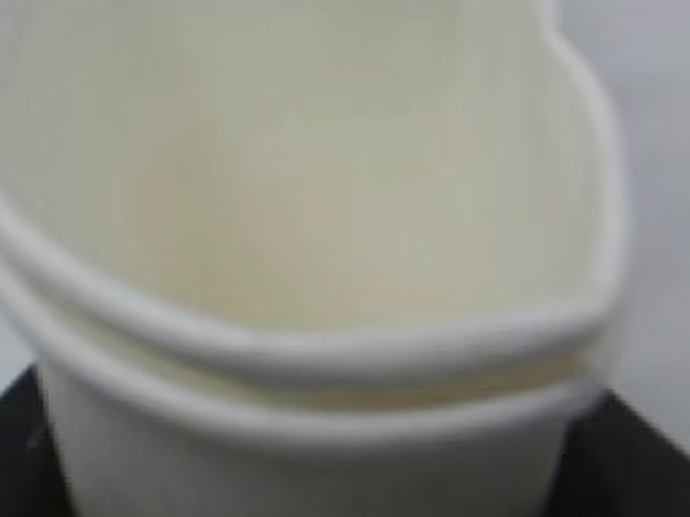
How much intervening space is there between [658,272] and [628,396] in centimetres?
4.7

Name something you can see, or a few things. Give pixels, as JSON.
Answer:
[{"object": "cup", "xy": [283, 297]}]

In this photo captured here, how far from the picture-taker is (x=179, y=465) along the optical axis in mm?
75

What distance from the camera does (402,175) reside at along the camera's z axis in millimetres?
131

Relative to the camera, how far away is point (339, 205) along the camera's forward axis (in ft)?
0.436

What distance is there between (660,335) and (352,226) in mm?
140

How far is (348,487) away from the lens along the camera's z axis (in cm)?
7.3

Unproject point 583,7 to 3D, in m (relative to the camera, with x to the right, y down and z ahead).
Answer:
(0.094, -0.100, 0.391)

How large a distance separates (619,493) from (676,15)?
0.340 m

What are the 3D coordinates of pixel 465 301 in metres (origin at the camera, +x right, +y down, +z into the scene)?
(0.016, 0.005, 0.132)

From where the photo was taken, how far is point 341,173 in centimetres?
13.1

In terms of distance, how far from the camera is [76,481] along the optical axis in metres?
0.092

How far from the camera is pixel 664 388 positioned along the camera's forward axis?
23.7cm

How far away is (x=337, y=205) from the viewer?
0.133 m
